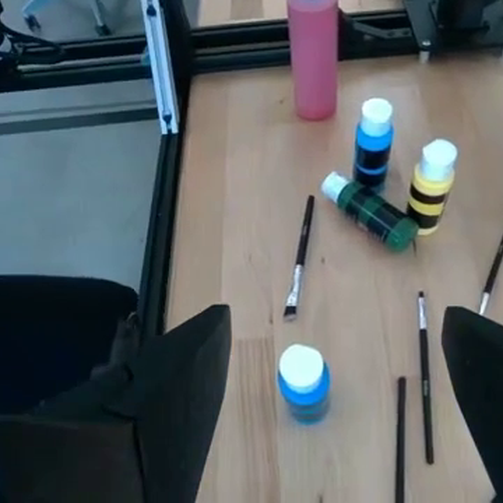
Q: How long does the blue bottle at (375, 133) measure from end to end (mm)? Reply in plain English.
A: Roughly 87 millimetres.
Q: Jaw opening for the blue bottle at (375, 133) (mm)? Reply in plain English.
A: My estimate is 32 millimetres.
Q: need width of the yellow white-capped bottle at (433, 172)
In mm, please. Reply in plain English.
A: Probably around 30 millimetres.
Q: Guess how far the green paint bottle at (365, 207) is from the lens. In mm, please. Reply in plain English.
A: 423 millimetres from the camera.
